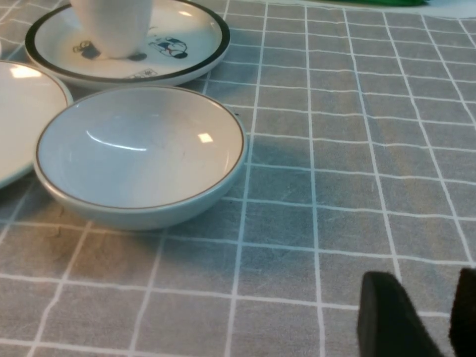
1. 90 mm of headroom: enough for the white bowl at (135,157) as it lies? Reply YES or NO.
YES.
